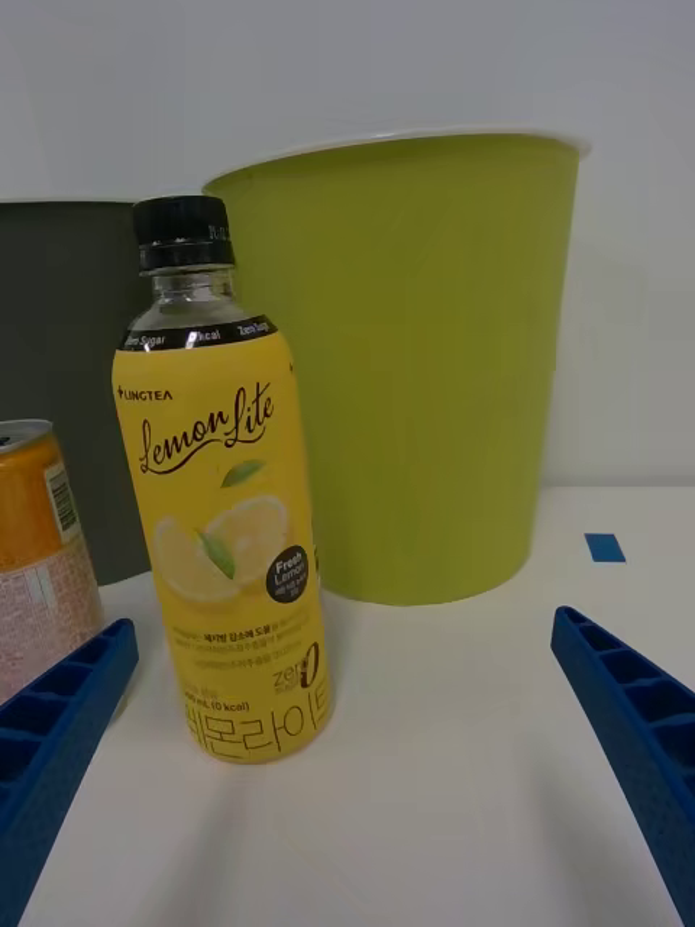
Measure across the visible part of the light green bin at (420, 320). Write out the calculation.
Actual size ≈ 22.8 cm
Edges: (391, 139), (430, 601)
Size in the image = √((430 − 391)² + (601 − 139)²) = 464 px
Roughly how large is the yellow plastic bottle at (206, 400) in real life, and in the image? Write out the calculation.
Actual size ≈ 20.3 cm
Edges: (173, 198), (267, 761)
Size in the image = √((267 − 173)² + (761 − 198)²) = 571 px
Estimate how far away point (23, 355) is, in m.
0.301
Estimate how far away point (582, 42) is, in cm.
35.6
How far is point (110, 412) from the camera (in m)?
0.337
